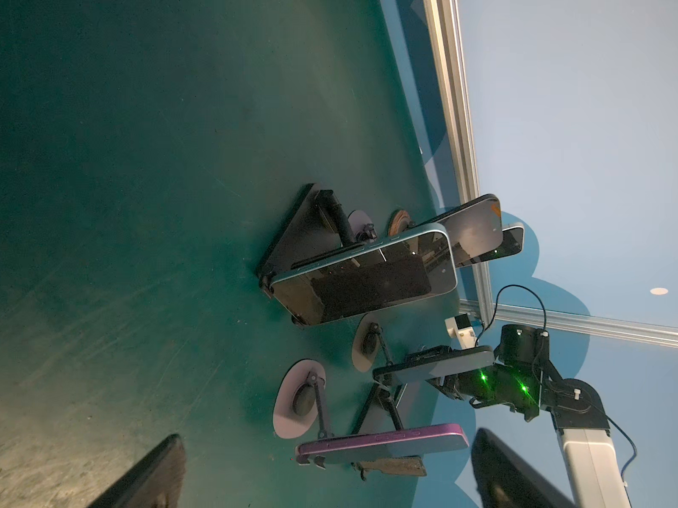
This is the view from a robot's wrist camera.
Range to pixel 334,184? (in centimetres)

About 34.2 cm.

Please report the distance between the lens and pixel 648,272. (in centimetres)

It's roughly 59.0 cm from the lens.

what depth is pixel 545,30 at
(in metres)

About 0.377 m from the camera.

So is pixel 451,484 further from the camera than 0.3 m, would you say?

Yes.

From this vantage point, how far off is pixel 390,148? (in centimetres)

Approximately 45.0 cm.

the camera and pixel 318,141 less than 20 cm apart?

No.

